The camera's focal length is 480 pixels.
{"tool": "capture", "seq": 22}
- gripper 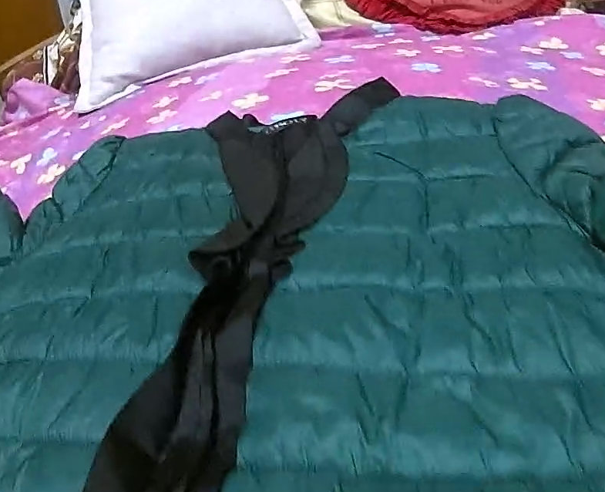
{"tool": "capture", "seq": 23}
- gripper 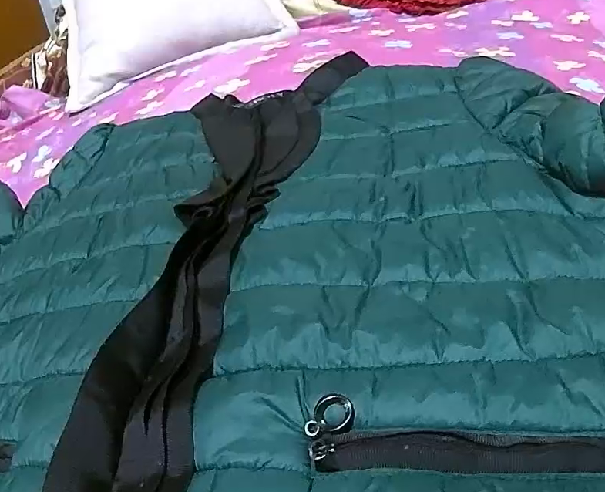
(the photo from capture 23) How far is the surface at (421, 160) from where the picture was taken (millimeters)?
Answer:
295 mm
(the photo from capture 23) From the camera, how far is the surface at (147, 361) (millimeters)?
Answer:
207 mm
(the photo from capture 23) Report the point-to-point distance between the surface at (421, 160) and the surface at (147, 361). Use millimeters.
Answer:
199 mm
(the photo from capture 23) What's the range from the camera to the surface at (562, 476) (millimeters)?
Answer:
121 mm
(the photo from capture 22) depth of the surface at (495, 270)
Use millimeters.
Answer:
225 mm
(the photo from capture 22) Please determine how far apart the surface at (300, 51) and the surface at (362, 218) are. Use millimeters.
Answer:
543 mm
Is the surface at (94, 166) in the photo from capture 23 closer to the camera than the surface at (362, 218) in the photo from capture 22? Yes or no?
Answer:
no
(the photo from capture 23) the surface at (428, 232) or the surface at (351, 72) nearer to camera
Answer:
the surface at (428, 232)
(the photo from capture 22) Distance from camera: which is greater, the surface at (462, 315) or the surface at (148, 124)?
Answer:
the surface at (148, 124)
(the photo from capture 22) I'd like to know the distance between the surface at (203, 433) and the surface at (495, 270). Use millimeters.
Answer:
158 mm
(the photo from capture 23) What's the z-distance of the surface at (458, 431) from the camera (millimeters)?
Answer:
143 mm
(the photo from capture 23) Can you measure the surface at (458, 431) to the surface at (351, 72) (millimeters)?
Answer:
351 mm
